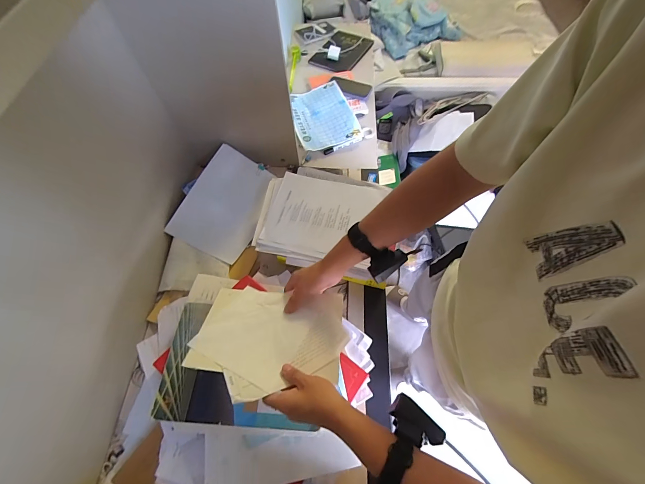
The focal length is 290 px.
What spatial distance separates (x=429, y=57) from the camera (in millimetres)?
1648

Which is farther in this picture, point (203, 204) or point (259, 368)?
point (203, 204)

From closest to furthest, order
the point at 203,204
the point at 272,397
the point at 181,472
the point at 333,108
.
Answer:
the point at 272,397 < the point at 181,472 < the point at 203,204 < the point at 333,108

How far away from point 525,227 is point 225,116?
73.7 cm

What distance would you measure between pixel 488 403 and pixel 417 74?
1.678 m

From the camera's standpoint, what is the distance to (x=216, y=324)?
1.751 feet

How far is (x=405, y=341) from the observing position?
1461 millimetres

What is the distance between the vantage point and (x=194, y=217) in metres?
0.800

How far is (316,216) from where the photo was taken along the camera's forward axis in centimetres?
73.4

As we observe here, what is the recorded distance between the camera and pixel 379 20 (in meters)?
1.714

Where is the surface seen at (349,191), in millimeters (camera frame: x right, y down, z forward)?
(71, -131, 765)

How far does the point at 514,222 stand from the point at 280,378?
392 mm

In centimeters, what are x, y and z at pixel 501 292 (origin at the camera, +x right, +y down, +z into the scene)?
(21.5, 6.0, 35.3)

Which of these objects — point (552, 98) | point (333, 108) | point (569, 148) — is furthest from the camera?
point (333, 108)

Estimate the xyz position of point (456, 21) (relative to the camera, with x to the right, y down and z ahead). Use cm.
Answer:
(81.9, -134.9, 179.8)

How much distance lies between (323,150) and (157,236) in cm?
55.2

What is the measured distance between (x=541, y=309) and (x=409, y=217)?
0.217 meters

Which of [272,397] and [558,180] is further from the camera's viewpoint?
[272,397]

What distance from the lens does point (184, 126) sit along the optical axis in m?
0.812

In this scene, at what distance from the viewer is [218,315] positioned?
1.803 feet

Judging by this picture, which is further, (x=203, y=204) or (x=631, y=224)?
(x=203, y=204)

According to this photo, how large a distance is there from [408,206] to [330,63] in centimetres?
97.0

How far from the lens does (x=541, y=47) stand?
1644mm
